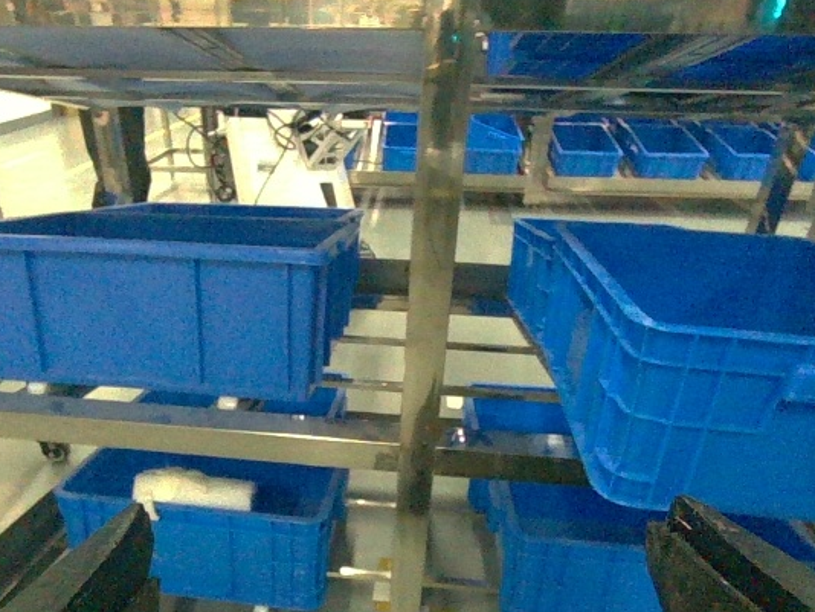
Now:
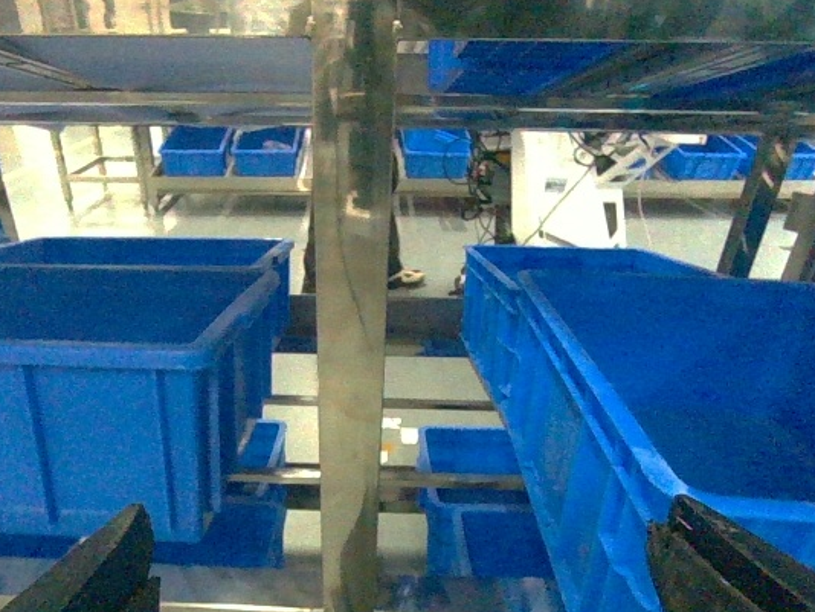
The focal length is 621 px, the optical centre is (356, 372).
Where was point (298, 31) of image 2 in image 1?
[416, 25]
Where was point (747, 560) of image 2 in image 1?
on the gripper
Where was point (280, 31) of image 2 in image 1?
[404, 25]
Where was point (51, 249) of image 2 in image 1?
[159, 211]
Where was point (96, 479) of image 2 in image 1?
[236, 349]
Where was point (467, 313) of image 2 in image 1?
[512, 274]
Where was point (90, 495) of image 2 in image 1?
[230, 361]
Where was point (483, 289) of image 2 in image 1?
[526, 249]
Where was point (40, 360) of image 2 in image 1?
[208, 256]
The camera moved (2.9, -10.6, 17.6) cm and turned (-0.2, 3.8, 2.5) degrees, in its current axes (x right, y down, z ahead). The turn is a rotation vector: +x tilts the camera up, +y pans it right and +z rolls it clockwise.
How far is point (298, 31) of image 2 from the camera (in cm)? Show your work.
Match in image 1: (416, 25)
Lens distortion: small
Without the rotation = (416, 25) rotated by (0.2, -3.8, -2.5) degrees = (360, 22)
Shift in x = 360 - 298 = 62 px
Pixels from centre = 360 - 356 = 4 px
Depth = (focal length × move right - pixels from centre × move ahead) / shift = (621 × 2.9 - 4 × 17.6) / 62 = (1800.9 - 70.4) / 62 = 1730.5 / 62 = 27.9 cm
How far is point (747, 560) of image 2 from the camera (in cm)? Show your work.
Match in image 1: it moves with the camera, so can't triangulate
Depth ≈ 8.1 cm
